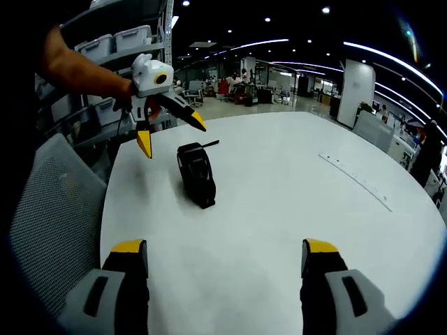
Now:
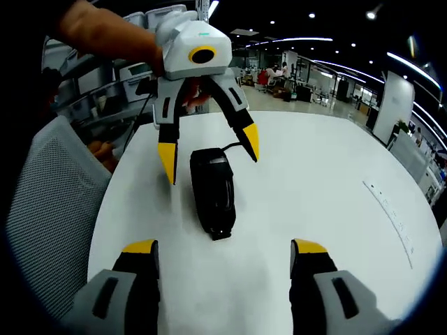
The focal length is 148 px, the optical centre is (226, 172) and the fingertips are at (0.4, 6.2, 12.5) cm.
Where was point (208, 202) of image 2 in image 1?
[193, 177]
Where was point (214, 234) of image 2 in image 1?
[202, 204]
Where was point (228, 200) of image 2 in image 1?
[208, 174]
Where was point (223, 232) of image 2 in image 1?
[209, 201]
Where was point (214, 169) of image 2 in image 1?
[194, 153]
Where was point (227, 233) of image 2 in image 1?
[212, 201]
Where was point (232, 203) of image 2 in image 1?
[211, 177]
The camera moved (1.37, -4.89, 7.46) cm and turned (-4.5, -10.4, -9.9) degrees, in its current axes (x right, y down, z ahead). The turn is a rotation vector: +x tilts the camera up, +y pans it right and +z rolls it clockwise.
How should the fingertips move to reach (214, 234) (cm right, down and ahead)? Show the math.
In image 1: (202, 204)
Lens distortion: too large to triangulate
Depth by eye ≈ 16.4 cm
Right of the camera ≈ -1.3 cm
Down from the camera ≈ 7.3 cm
From the fingertips = (right, down, depth) - fingertips = (-1.3, 7.3, 16.4) - (0.4, 6.2, 12.5) = (-1.7, 1.1, 3.9) cm
Between the fingers? no
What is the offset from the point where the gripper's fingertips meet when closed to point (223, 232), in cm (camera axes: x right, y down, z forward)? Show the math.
In image 1: (209, 201)
Lens distortion: too large to triangulate
Depth by eye ≈ 16.5 cm
Right of the camera ≈ -0.3 cm
Down from the camera ≈ 7.1 cm
From the fingertips = (right, down, depth) - fingertips = (-0.3, 7.1, 16.5) - (0.4, 6.2, 12.5) = (-0.7, 0.9, 4.0) cm
Between the fingers? no
